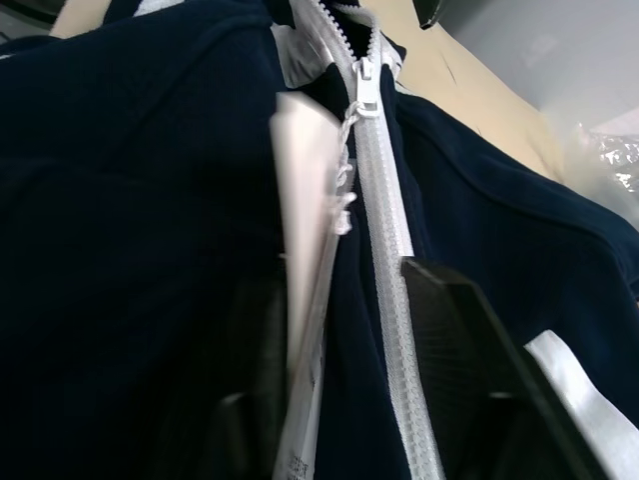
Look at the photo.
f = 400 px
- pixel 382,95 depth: 12.7 cm
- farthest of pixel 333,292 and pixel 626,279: pixel 626,279
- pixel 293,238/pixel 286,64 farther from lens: pixel 286,64
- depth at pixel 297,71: 12.9 cm
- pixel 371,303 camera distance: 10.3 cm
